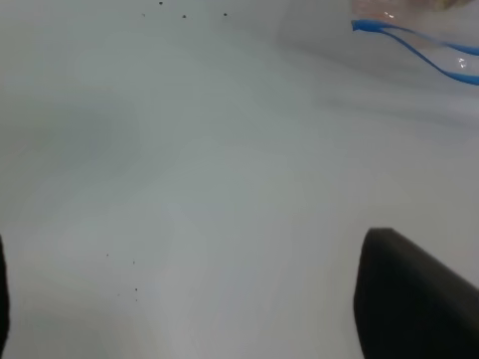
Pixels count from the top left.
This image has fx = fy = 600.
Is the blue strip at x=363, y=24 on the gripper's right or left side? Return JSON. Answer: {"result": "right"}
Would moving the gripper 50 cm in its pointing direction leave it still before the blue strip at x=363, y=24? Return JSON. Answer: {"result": false}
